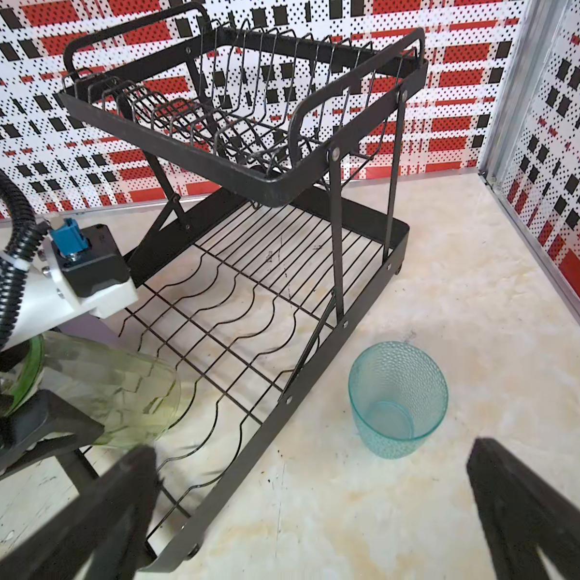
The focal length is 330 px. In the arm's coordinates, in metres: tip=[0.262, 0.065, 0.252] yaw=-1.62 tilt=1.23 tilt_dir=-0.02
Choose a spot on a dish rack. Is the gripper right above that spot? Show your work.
Dish rack: pixel (261, 276)
Where the gripper would land: (339, 562)
Error right in the image ≈ -0.092 m
Error up in the image ≈ 0.304 m
Image right, in the arm's axes = (cos(yaw), sin(yaw)) = (cos(-1.62), sin(-1.62)) = (-0.049, -0.999)
Image up, in the arm's axes = (-sin(yaw), cos(yaw)) = (0.999, -0.049)
Move = error right × image right + error up × image up = -0.092 × (-0.049, -0.999) + 0.304 × (0.999, -0.049) = (0.308, 0.077) m
Goal = tip + move = (0.262, 0.065) + (0.308, 0.077) = (0.570, 0.142) m
Length of the move = √(0.308² + 0.077²) = 0.317 m
Lined up (within 0.02 m)? 0.317 ≥ 0.02, so no
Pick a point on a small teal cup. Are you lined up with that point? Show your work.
Small teal cup: pixel (386, 401)
Where the gripper would land: (339, 562)
Error right in the image ≈ 0.060 m
Error up in the image ≈ 0.125 m
Image right, in the arm's axes = (cos(yaw), sin(yaw)) = (cos(-1.62), sin(-1.62)) = (-0.049, -0.999)
Image up, in the arm's axes = (-sin(yaw), cos(yaw)) = (0.999, -0.049)
Move = error right × image right + error up × image up = 0.060 × (-0.049, -0.999) + 0.125 × (0.999, -0.049) = (0.122, -0.066) m
Goal = tip + move = (0.262, 0.065) + (0.122, -0.066) = (0.384, -0.001) m
Length of the move = √(0.122² + (-0.066)²) = 0.139 m
Lined up (within 0.02 m)? 0.139 ≥ 0.02, so no
